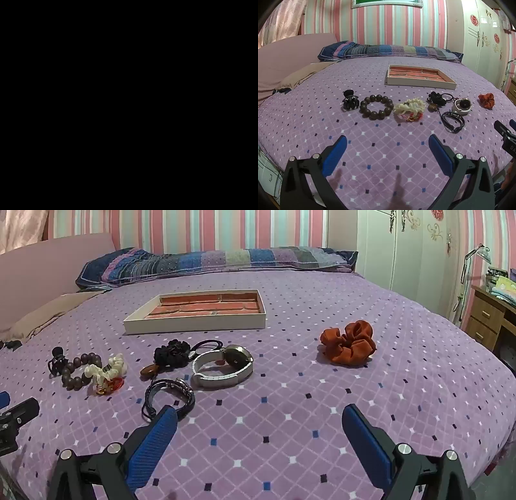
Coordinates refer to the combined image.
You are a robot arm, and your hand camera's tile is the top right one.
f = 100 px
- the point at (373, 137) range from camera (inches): 8.1
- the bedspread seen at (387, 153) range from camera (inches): 7.0
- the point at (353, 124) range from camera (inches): 9.1
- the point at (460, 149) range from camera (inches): 6.4
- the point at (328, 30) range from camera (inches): 50.9
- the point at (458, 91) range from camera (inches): 14.8
